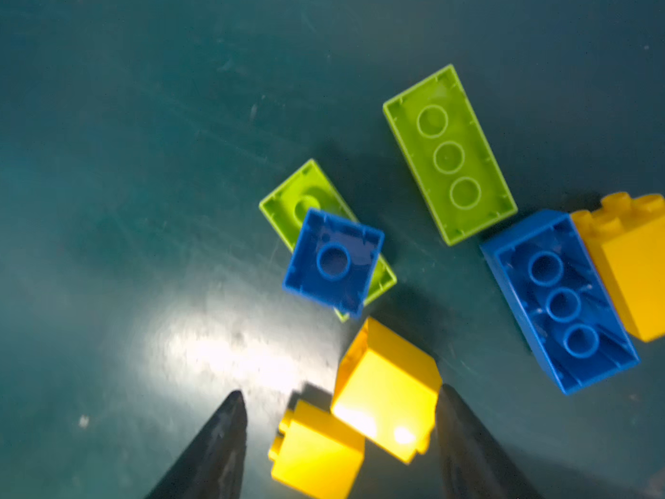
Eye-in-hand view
<question>need width of the blue brick at column 336, row 251
Tell me briefly.</question>
<answer>Approximately 3.2cm.</answer>
<question>how far between the lime-green lego at column 432, row 118 and the blue brick at column 336, row 251
Tell me briefly.</question>
<answer>Close to 6.7cm.</answer>
